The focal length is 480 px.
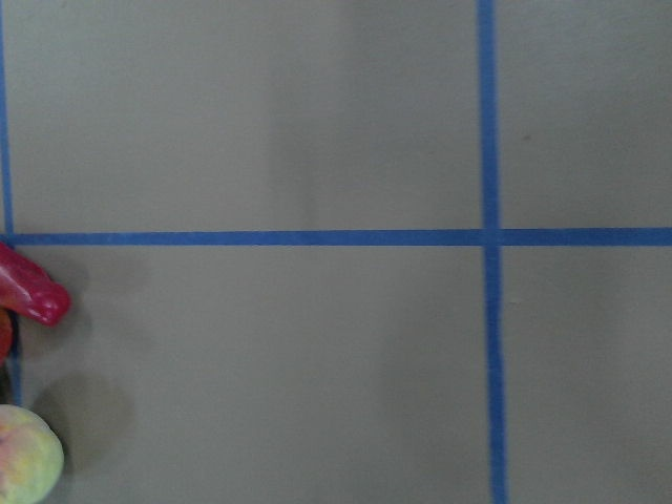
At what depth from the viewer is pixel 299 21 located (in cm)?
31.2

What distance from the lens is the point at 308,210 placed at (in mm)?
313

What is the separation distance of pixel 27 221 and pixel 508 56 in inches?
14.76

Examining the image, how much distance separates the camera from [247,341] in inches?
12.90

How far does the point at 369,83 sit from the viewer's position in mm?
298

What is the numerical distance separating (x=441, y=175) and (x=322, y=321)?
11.7 centimetres

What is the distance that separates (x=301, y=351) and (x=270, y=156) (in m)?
0.129

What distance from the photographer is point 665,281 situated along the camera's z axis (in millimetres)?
250

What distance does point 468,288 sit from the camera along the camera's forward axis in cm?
28.1

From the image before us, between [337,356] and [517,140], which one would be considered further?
[337,356]

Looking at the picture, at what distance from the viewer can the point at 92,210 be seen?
0.368m

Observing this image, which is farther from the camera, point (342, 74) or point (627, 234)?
point (342, 74)

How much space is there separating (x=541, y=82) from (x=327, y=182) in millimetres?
135

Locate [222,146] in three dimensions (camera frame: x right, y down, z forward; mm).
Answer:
(-78, -71, 332)

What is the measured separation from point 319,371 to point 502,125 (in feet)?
0.608

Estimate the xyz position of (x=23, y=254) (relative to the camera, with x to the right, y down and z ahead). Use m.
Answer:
(-0.253, 0.003, 0.391)

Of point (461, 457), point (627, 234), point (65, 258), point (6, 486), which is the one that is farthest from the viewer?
point (65, 258)

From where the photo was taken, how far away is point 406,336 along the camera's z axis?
0.963 ft

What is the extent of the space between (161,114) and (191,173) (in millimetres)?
50

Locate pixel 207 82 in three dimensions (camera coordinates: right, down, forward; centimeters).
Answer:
(-8.9, -11.6, 33.5)

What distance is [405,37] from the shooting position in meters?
0.291

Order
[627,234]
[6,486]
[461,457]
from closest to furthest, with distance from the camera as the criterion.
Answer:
[627,234], [461,457], [6,486]

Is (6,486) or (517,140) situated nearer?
(517,140)
